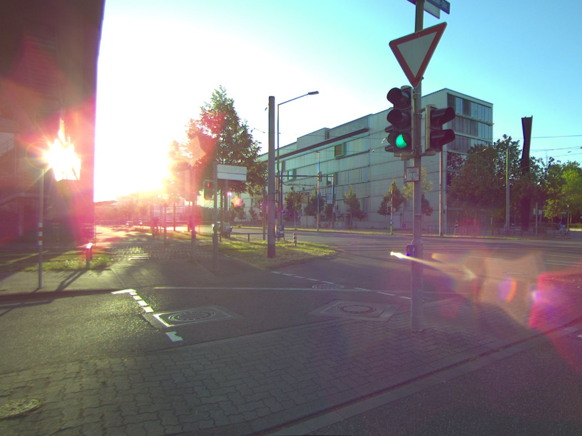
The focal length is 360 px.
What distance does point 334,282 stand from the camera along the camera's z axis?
893 centimetres

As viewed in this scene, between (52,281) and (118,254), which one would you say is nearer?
(52,281)

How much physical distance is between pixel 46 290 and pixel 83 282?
3.36 ft

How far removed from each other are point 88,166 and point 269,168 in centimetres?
1557

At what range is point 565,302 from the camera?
5634 mm

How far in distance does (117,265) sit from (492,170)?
6362 centimetres

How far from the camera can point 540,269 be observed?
1027 centimetres

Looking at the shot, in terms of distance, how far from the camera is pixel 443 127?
4438 millimetres

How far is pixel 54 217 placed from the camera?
3098 cm

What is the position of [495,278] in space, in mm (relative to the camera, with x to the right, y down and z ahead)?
(5251, 1479, 8820)

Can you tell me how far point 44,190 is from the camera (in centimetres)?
2749

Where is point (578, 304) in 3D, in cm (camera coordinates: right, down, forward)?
(469, 135, 552)

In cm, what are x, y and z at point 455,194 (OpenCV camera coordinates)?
(2677, -371, 5650)

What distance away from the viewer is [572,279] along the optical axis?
7.58 m

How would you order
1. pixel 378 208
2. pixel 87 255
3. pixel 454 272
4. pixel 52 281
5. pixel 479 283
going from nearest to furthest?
pixel 479 283
pixel 52 281
pixel 454 272
pixel 87 255
pixel 378 208

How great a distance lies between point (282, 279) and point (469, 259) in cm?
755

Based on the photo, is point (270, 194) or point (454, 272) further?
point (270, 194)

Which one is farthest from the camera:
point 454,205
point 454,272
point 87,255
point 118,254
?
point 454,205

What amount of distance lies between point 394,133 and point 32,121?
34.4 metres

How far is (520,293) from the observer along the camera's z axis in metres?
6.31

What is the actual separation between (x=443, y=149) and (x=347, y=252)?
59472mm

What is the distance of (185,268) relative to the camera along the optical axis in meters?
11.8

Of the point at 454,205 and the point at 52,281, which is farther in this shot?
the point at 454,205
